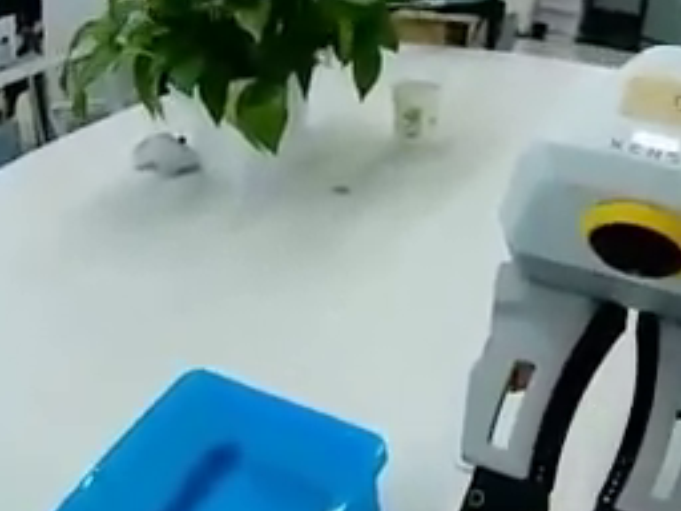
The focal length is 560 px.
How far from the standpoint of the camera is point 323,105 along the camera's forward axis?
3.259 ft

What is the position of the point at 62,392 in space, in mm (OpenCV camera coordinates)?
(-209, 86, 365)

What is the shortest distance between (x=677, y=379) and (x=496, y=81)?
117.3 cm

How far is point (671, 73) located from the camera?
0.354ft

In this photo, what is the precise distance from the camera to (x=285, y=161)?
0.728m

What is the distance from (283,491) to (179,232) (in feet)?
1.157

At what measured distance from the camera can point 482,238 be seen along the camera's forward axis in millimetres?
512

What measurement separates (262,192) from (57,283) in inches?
9.93

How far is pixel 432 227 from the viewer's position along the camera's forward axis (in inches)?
21.13

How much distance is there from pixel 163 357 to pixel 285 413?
0.542 ft

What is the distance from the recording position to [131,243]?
0.560 meters

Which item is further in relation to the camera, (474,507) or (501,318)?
(501,318)

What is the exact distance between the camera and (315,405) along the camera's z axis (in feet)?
1.101

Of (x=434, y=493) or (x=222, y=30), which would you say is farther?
(x=222, y=30)

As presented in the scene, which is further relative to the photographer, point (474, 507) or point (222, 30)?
point (222, 30)

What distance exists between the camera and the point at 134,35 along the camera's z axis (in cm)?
54.3

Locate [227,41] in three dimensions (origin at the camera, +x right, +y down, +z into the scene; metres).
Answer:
(-0.124, -0.207, 0.523)

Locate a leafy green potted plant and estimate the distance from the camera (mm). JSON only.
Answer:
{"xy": [248, 3], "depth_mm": 477}
